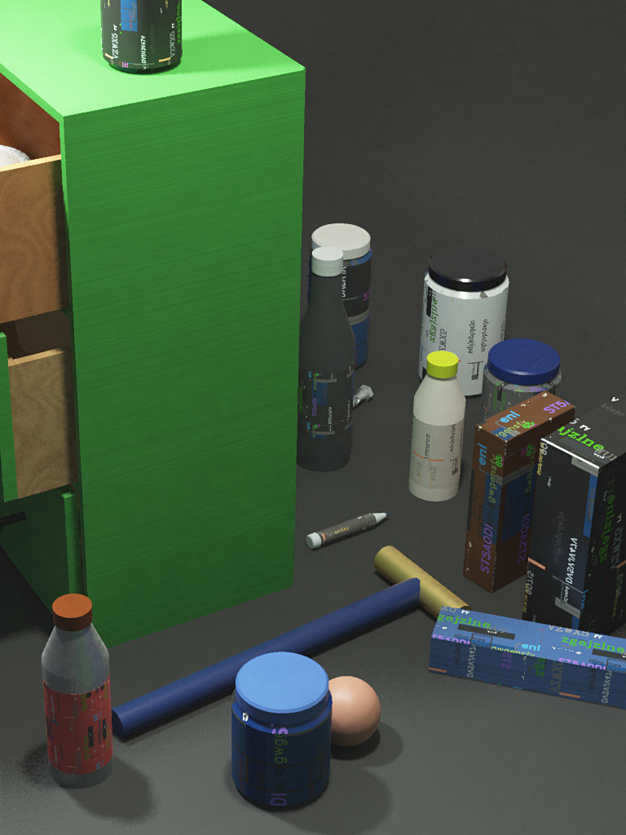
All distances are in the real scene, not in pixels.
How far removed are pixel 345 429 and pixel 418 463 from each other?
8.8cm

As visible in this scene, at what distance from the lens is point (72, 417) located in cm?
148.7

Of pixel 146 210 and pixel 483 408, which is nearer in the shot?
pixel 146 210

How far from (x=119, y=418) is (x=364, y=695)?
11.82 inches

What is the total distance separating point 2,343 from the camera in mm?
1416

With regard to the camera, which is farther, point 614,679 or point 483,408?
point 483,408

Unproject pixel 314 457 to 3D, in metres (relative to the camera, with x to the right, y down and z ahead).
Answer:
(0.001, 0.040, 1.845)

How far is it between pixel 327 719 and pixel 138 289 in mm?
367

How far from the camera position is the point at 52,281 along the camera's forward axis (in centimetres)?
141.6

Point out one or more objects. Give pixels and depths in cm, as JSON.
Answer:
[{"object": "bottle", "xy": [437, 430], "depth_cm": 177.1}, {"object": "bolt", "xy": [362, 395], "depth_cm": 196.1}]

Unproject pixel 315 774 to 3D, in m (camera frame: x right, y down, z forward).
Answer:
(0.002, 0.279, 1.437)

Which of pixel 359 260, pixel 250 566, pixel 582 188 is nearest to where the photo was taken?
pixel 250 566

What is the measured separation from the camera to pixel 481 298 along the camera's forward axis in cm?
191.6

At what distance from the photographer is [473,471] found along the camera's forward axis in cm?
164.7

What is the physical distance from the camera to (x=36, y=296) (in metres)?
1.414

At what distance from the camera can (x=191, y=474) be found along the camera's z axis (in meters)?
1.563

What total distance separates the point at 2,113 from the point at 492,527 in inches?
22.79

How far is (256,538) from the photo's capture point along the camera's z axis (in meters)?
1.638
